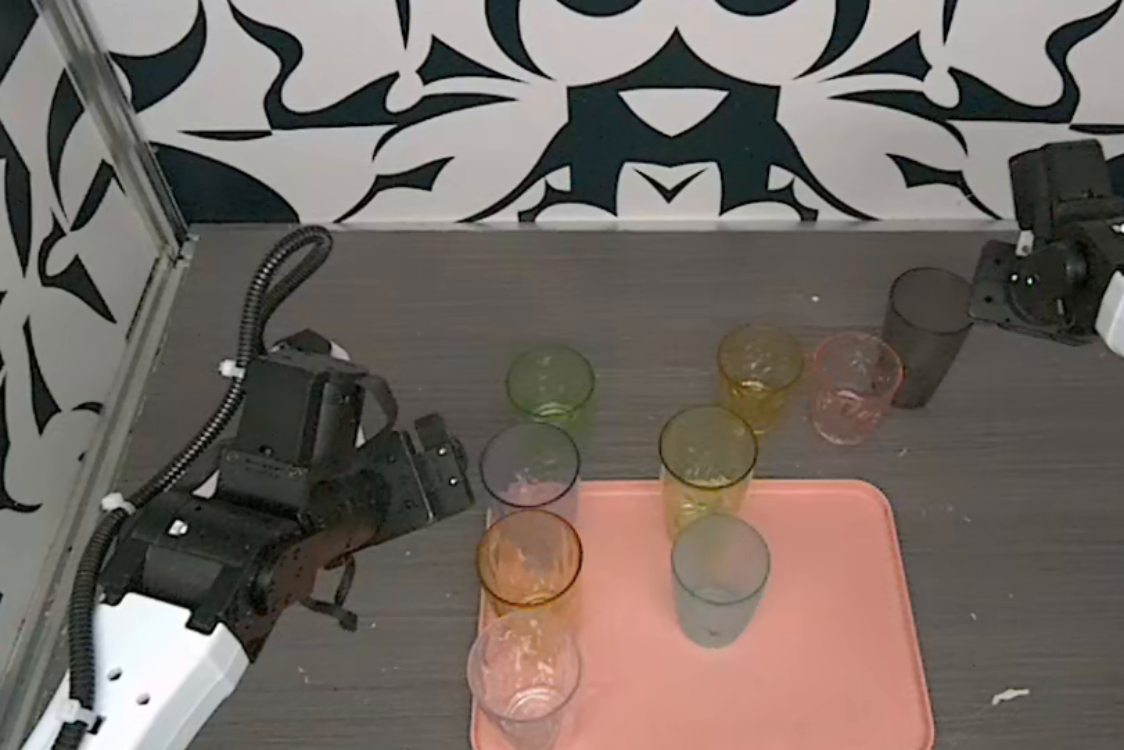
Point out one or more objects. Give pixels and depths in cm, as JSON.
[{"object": "dark grey glass", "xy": [933, 309], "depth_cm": 99.1}, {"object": "blue translucent glass", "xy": [521, 462], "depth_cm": 88.1}, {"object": "short green glass", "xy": [543, 383], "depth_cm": 102.4}, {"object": "orange translucent glass", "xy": [523, 563], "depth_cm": 88.4}, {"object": "clear glass", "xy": [531, 685], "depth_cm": 87.9}]
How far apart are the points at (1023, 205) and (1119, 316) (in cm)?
14.0
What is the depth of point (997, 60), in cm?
112.4
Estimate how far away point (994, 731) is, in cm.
87.6
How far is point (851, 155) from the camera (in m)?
1.231
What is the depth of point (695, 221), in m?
1.275
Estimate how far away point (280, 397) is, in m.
0.559
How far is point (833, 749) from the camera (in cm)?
85.5
